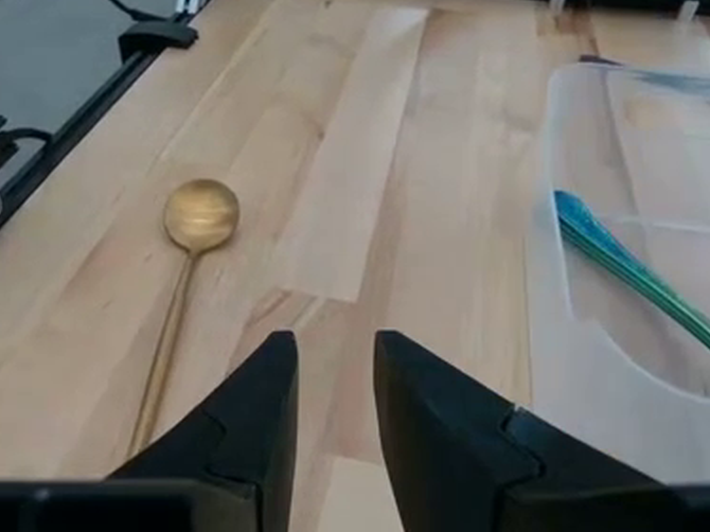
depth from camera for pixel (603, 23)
about 21.1 inches

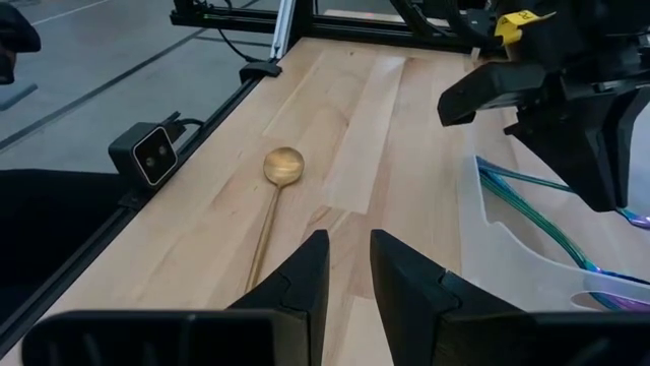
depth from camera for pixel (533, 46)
about 8.1 inches

